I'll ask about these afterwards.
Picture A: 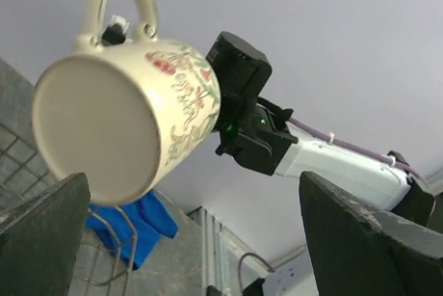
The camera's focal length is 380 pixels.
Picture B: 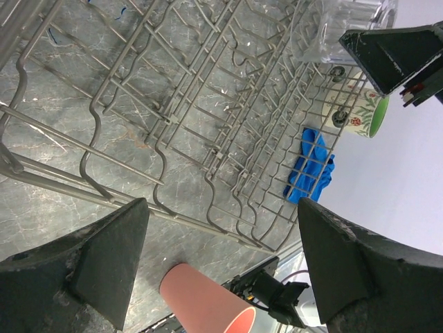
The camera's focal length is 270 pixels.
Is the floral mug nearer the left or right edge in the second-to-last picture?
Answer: Left
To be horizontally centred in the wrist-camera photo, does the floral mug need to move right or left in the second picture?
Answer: Left
